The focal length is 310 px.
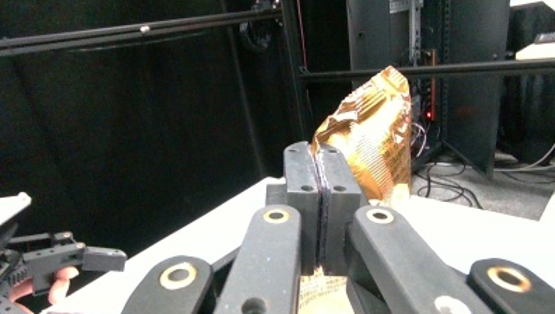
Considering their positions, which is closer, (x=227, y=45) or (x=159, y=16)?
(x=159, y=16)

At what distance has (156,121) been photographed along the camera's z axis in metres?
1.132

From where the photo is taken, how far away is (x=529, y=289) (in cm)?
5.1

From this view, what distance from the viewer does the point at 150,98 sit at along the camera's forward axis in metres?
1.108

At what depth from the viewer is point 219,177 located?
4.464ft

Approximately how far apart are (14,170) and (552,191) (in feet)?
7.218

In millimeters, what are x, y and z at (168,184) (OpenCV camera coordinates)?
(-423, 106, 1197)

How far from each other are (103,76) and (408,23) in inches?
66.55

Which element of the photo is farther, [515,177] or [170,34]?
[515,177]

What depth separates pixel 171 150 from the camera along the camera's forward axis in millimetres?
1189

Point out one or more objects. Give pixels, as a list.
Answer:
- crinkled foil [369, 139]

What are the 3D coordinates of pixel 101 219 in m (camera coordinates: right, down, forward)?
(-0.598, 0.212, 1.045)

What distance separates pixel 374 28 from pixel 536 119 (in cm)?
103.7

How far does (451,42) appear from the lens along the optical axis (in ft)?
5.413

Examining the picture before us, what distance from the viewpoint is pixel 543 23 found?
58.34 inches

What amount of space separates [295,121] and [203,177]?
0.563 m

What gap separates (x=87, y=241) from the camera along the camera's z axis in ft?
3.370

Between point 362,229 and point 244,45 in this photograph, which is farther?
point 244,45
